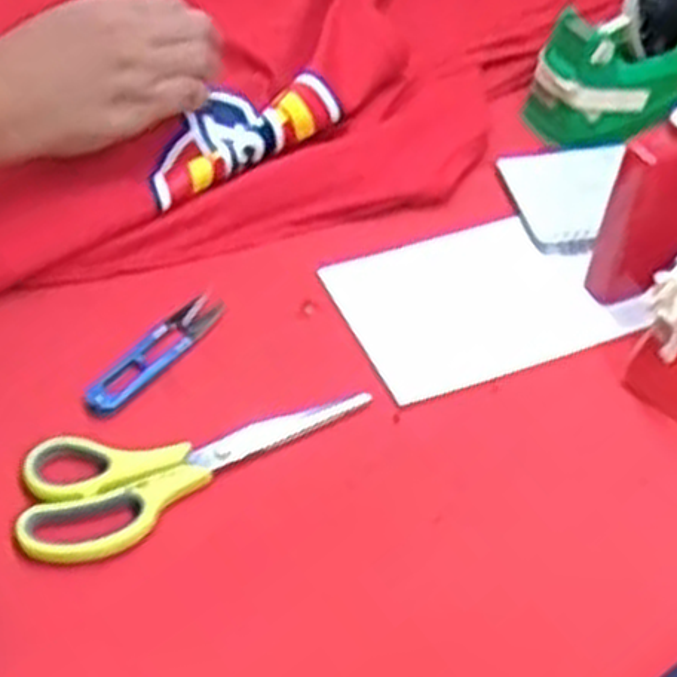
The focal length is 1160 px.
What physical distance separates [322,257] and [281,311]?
0.168ft

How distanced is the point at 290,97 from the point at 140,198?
0.117m

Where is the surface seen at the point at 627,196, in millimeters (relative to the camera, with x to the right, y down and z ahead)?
(148, -72, 628)

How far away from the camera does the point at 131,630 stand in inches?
19.87

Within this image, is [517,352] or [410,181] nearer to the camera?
[517,352]

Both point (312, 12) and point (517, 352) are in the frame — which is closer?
point (517, 352)

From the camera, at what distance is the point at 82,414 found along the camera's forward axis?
0.595m

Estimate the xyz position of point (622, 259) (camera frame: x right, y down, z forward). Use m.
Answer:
(0.151, -0.041, 0.648)

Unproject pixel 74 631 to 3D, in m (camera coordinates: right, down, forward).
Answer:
(-0.118, 0.132, 0.506)

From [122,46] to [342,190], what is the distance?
152 mm

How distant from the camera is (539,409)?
2.024ft

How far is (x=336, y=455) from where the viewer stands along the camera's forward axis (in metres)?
0.584

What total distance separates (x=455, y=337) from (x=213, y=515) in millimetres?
173

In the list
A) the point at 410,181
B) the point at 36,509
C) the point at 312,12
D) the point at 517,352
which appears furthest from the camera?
the point at 312,12

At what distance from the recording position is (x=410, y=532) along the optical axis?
55.5 cm

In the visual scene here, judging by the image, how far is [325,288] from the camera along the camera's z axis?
0.671 m

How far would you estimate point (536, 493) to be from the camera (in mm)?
577

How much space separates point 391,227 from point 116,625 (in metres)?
0.306

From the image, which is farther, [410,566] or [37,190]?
[37,190]

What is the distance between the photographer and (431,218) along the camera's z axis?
0.711 meters

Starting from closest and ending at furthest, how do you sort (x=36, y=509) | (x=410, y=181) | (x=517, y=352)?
(x=36, y=509), (x=517, y=352), (x=410, y=181)

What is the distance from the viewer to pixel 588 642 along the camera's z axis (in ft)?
1.707

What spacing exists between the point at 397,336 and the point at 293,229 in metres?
0.107
